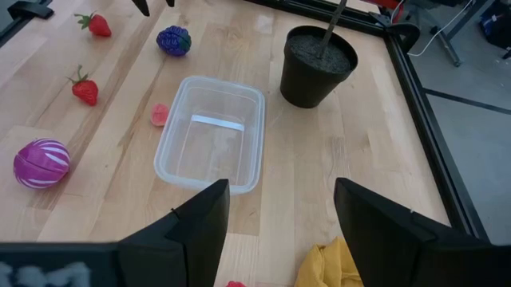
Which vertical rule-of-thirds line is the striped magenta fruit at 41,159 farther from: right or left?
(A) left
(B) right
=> B
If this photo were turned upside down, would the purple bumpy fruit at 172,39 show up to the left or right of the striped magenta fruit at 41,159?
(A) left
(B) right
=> A
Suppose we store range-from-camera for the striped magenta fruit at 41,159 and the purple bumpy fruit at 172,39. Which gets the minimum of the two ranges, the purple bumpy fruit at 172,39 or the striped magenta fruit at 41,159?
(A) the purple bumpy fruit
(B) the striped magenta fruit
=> B
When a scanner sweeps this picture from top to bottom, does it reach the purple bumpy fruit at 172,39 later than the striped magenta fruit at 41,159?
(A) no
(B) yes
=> A
